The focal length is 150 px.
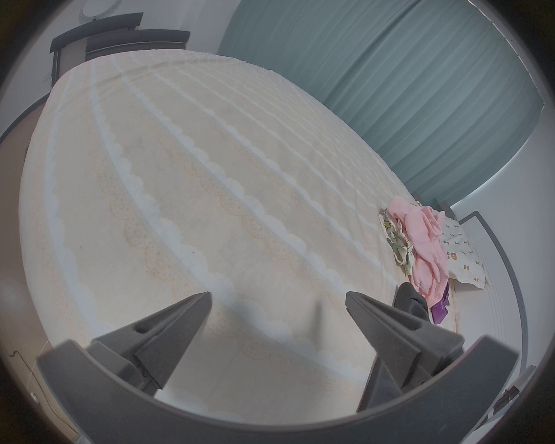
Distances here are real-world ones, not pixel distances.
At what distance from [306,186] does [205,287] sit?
178 mm

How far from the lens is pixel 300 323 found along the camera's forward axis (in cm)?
11.0

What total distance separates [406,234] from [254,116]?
39.2 cm

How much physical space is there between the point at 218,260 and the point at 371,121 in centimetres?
160.7

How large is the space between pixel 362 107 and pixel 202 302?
5.391 ft

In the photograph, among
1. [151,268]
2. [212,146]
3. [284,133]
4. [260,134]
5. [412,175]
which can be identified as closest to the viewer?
[151,268]

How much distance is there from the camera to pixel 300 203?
18.6 cm

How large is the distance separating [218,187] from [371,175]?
0.513 metres

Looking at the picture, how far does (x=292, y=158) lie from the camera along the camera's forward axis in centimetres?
23.5

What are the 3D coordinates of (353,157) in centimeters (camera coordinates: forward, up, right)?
(44.8, 21.9, 25.7)

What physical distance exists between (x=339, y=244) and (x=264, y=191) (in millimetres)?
115

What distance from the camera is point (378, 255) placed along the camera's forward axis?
22.0 centimetres

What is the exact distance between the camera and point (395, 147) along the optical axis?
1.063m

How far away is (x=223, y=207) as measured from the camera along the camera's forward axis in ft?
0.430

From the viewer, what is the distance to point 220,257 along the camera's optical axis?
10.9cm

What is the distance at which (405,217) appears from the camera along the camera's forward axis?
0.248m

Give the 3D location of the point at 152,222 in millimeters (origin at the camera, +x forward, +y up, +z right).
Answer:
(93, -1, -94)

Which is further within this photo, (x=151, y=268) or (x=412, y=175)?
(x=412, y=175)

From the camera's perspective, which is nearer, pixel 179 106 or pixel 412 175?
pixel 179 106

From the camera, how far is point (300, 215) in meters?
0.174

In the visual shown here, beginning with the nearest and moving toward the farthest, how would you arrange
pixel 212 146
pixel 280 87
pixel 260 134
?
pixel 212 146 → pixel 260 134 → pixel 280 87

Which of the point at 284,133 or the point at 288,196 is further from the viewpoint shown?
the point at 284,133

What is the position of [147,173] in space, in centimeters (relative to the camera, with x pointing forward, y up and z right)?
(10.7, 4.5, -11.9)
